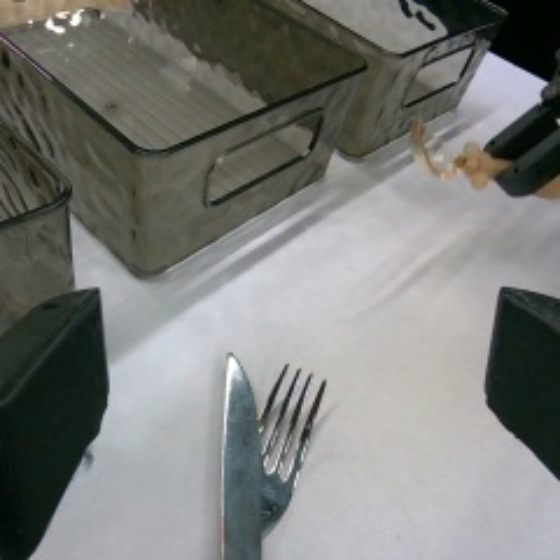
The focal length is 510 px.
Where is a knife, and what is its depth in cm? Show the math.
Location: (239, 442)
Edge pixels: (222, 456), (260, 456)
Span in the image = 260 - 222 = 38 px
Real span ≈ 1.4 cm
Depth = focal length * real span / span in the image = 510 * 1.4 / 38 = 18.8 cm
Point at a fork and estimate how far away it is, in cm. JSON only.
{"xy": [285, 456], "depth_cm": 20.4}
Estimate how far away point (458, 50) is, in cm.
34.5
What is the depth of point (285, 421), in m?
0.214
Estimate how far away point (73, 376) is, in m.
0.083
